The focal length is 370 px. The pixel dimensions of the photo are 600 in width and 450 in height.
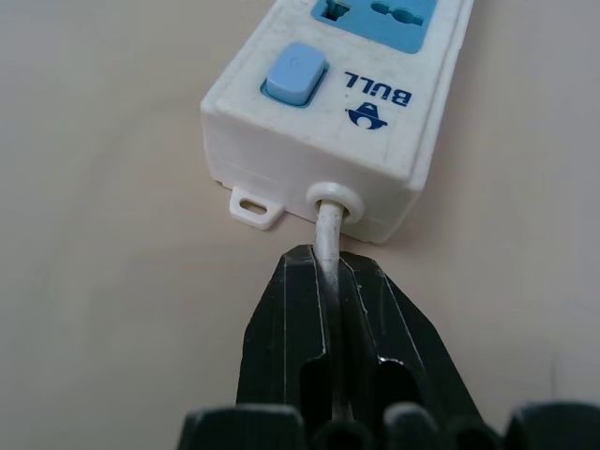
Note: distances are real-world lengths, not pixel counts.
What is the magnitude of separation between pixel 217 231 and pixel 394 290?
0.067 meters

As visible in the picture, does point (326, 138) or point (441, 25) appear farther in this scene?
point (441, 25)

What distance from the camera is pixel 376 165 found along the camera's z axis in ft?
0.305

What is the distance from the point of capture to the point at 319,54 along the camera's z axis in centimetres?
9.9

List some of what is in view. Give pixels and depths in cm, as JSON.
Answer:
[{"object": "blue switch", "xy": [295, 70], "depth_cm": 9.6}]

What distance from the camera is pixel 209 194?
127 mm

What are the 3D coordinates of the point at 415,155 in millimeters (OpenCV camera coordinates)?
(32, -18, 97)

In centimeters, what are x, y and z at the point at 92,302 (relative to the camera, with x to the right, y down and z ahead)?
(-5.9, 2.3, 10.7)

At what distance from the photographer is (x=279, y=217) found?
0.124m

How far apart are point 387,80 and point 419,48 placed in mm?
26

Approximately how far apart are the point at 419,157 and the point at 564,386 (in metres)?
0.086

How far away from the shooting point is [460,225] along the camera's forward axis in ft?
0.431

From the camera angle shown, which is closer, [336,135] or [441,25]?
[336,135]

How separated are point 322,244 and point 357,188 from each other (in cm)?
1.8

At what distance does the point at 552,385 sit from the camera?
0.368 ft

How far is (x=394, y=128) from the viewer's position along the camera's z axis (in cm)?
9.6

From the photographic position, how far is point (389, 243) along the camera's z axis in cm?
12.4
